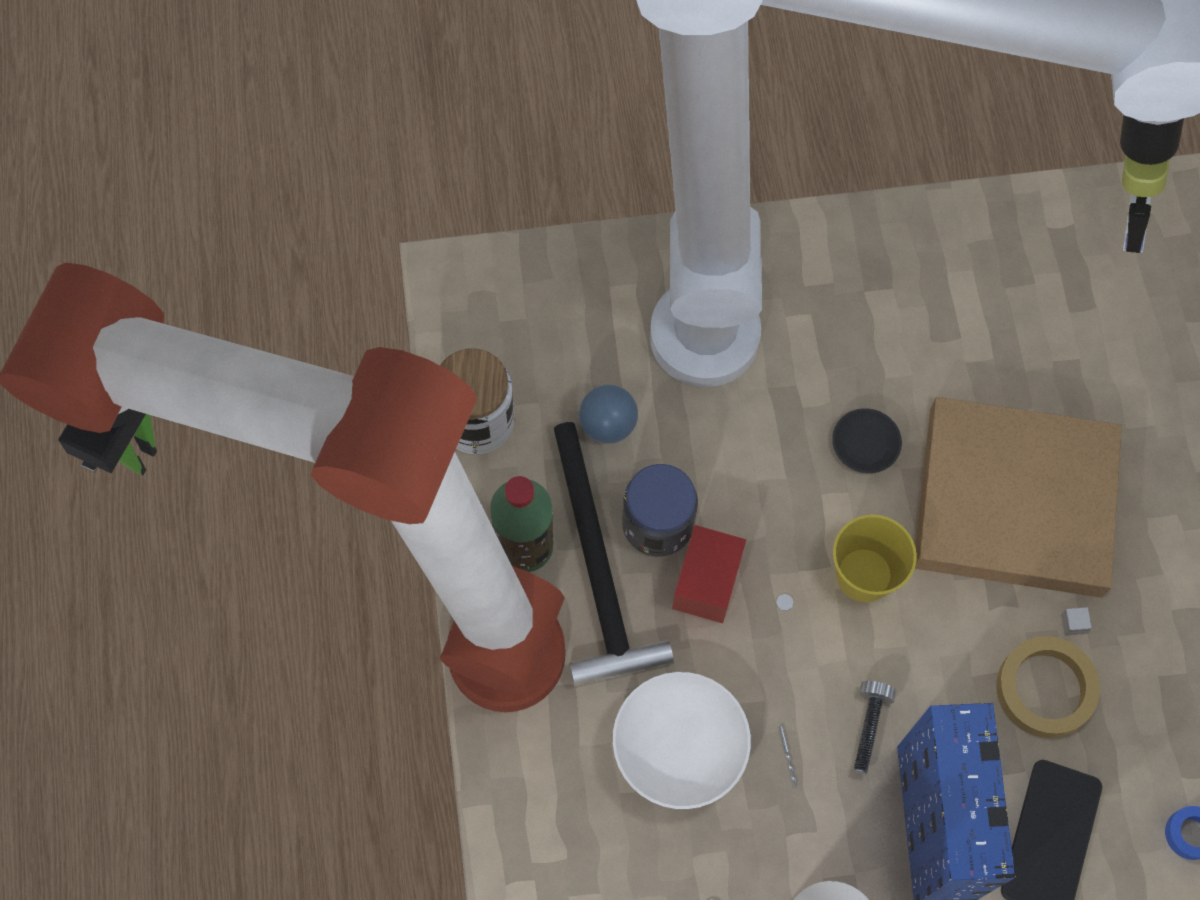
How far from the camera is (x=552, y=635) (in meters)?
1.948

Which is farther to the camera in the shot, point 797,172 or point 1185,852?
point 797,172

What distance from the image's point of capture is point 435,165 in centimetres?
314.3

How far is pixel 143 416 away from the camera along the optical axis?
5.386 feet

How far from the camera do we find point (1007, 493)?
2006mm

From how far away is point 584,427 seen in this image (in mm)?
2029

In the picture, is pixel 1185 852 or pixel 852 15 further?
pixel 1185 852

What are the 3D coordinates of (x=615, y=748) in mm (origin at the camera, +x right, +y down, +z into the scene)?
(16, 313, 1898)

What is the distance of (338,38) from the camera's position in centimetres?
323.2

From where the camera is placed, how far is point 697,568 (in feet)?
6.401

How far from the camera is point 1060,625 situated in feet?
6.541

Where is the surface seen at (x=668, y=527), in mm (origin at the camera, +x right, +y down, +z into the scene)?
(73, 83, 1930)

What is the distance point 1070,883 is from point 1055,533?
1.228 ft

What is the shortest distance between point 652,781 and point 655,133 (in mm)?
1545

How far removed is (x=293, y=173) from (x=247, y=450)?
0.514 m

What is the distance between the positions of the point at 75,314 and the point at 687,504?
2.379 ft

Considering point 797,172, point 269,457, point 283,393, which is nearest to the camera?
point 283,393
